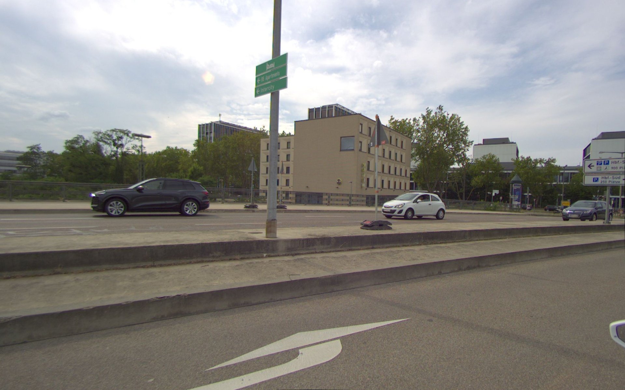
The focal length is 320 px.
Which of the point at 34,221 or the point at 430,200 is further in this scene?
the point at 430,200

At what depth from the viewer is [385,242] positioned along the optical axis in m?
7.63

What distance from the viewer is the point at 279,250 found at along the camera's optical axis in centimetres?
620

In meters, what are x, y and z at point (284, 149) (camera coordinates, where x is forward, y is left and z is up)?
(73.69, 7.08, 10.66)

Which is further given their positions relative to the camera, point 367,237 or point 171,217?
point 171,217

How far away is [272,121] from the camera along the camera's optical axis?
6247mm

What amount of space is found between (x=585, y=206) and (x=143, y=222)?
1042 inches

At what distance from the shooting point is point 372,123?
8736mm

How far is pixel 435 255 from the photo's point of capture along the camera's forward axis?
6760 mm

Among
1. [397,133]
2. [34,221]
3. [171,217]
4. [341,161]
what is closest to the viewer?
[34,221]

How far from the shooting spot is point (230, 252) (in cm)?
571

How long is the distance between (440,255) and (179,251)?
517 centimetres

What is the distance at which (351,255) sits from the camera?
627 cm

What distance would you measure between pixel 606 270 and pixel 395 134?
60147 millimetres

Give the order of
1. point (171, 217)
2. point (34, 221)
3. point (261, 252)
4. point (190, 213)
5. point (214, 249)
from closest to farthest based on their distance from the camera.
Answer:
1. point (214, 249)
2. point (261, 252)
3. point (34, 221)
4. point (171, 217)
5. point (190, 213)

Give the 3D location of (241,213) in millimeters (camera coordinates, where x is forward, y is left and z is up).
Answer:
(15858, 3614, -774)

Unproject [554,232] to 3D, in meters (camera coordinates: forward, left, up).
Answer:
(11.15, -8.34, -1.19)

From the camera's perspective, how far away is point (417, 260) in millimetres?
6277

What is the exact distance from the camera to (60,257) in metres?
4.49

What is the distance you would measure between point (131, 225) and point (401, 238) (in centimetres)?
794

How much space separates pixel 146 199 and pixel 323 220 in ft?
24.9

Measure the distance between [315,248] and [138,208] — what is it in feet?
33.4

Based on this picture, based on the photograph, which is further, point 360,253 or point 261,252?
point 360,253
